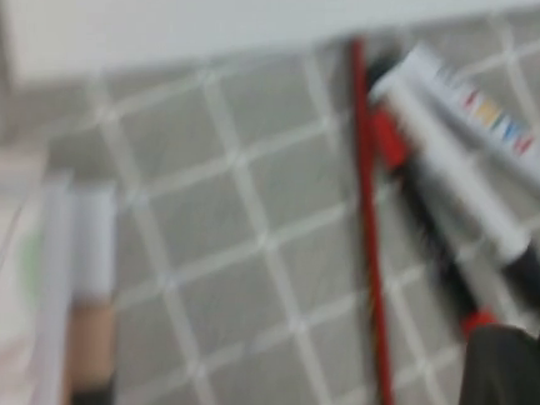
Find the depth of the spot at pixel (173,90). Give it in mm. Digits only.
=> 344
does the camera sit more than 220 millimeters from the spot at pixel (340,395)
=> yes
Camera-to-spot at pixel (280,239) range? Give it in mm. Digits only.
=> 342
I want to know how far the spot at pixel (236,236) is from the spot at pixel (340,395). Give it in mm. Digits only.
=> 84
Along the viewing direction, how far away is the spot at pixel (249,139)? Give it in mm. Digits only.
=> 347
Camera-to-spot at pixel (236,236) range? Give it in mm. Digits only.
=> 338
